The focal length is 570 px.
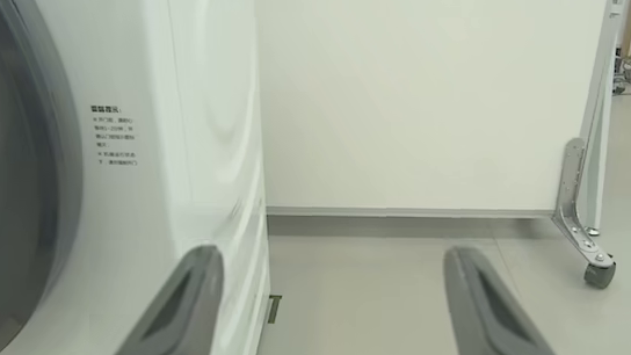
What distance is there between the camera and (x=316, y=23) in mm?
1052

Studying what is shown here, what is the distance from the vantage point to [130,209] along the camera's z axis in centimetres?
44.8

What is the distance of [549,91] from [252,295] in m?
0.676

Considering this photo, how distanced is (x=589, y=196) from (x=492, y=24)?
0.405 metres

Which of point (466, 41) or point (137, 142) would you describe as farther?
point (466, 41)

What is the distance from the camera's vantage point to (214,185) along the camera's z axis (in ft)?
1.851

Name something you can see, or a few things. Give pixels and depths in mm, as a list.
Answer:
- white panel (440, 4): 1033 mm

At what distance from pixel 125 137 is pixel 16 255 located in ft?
0.406

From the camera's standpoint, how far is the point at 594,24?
103.5 cm

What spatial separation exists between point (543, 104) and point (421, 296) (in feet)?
1.394

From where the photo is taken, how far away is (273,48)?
106.9 cm

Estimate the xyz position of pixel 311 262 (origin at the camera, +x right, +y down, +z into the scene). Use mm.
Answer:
(-7, 175, 1158)

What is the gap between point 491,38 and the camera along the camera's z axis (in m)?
1.049

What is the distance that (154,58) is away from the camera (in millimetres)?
415

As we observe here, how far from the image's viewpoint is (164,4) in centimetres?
43.3

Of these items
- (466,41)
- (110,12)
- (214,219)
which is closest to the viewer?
(110,12)

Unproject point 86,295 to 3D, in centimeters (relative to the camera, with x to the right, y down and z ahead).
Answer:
(-19.7, 10.1, 47.9)

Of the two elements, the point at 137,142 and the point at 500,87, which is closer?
the point at 137,142
